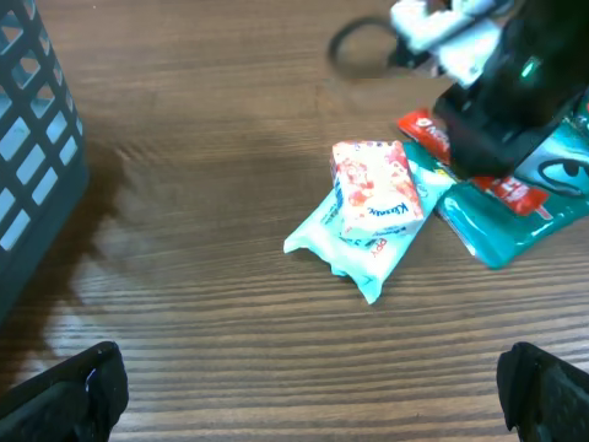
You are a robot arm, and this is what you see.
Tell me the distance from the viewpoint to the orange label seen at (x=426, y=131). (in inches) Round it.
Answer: 14
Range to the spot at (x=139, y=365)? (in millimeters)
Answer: 267
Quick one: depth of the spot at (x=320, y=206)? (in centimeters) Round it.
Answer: 31
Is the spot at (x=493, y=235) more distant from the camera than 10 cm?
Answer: Yes
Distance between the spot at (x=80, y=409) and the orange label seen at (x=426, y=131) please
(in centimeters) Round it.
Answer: 35
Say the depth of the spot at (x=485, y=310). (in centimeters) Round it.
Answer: 29
